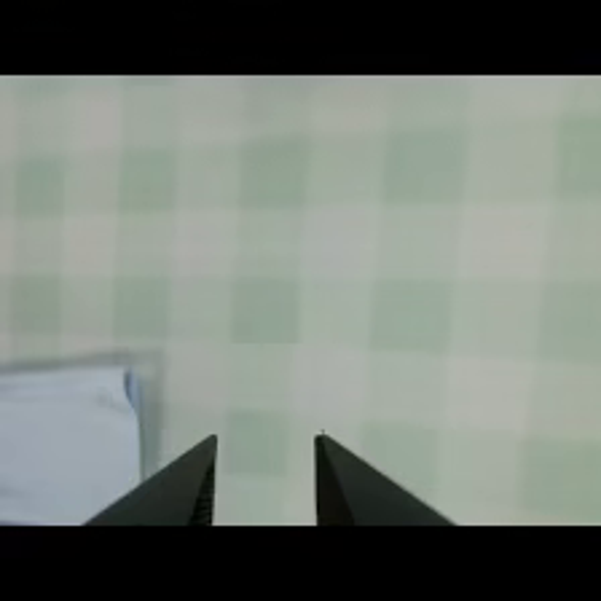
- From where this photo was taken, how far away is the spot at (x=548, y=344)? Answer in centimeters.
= 29
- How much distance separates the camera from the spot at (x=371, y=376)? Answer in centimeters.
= 32
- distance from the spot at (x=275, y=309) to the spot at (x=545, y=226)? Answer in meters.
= 0.14
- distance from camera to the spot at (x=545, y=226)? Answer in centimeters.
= 28
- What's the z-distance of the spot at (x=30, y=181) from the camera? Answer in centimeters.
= 39
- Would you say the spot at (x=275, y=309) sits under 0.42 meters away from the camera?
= Yes.
